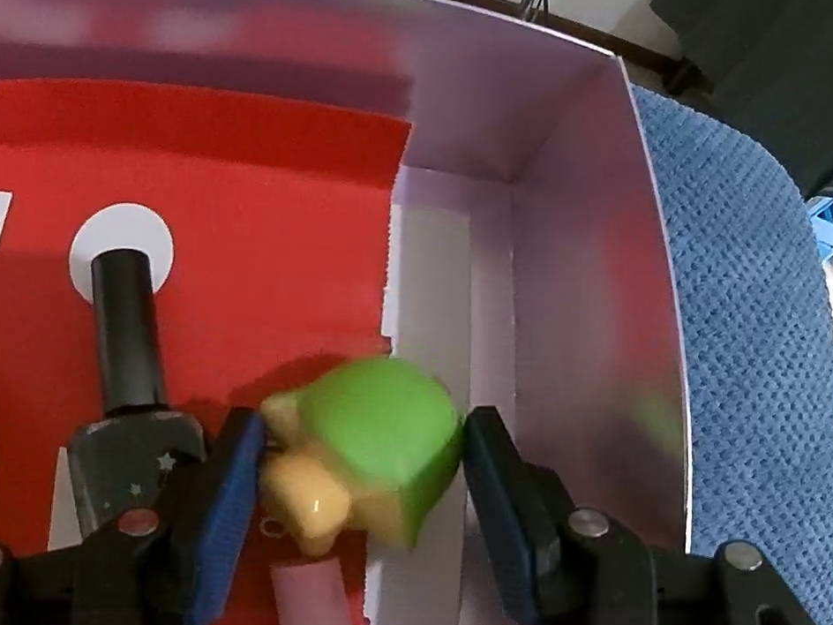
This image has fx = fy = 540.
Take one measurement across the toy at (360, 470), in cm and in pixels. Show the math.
Physical size ≈ 3.6 cm
Endpoints: (351, 362), (366, 530)
Apparent size = √((366 - 351)² + (530 - 362)²) = 169 px
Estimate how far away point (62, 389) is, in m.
0.129
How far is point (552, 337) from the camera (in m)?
0.137
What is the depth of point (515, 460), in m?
0.092
